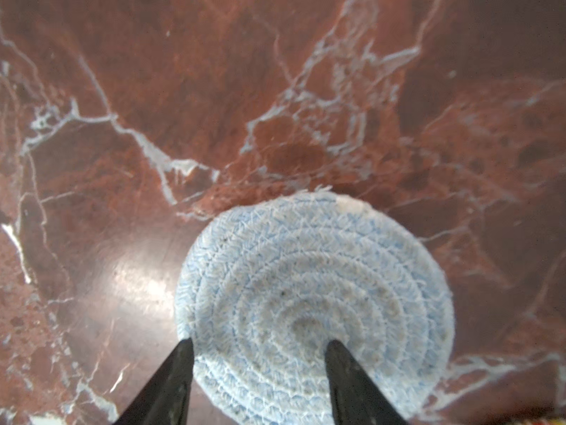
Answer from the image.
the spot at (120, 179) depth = 4 inches
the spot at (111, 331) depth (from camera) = 4 inches
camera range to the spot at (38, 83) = 3 inches
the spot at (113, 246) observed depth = 4 inches
